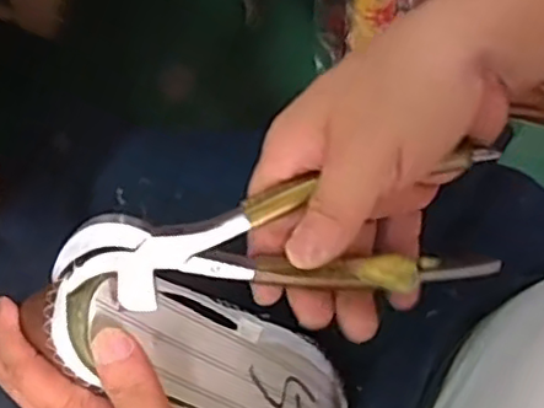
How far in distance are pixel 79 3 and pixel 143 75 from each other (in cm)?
13.1

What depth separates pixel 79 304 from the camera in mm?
353

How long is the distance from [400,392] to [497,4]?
229mm

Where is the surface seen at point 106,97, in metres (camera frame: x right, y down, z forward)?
(-0.229, -0.144, 1.027)

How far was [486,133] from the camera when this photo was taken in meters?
0.34

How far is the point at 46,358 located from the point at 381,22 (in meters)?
0.40

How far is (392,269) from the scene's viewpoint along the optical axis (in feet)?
1.17

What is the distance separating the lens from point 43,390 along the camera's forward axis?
0.35 meters

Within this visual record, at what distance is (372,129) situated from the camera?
12.49 inches

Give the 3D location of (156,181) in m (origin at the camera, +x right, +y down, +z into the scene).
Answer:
(-0.077, -0.014, 0.493)

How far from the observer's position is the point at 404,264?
35.8 centimetres

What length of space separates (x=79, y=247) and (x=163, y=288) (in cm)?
6.0

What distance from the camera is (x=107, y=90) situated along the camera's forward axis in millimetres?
1028

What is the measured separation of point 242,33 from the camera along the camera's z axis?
1.05 m

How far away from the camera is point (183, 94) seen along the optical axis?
103.9cm

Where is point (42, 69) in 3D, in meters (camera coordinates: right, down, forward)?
(-0.313, -0.182, 1.008)
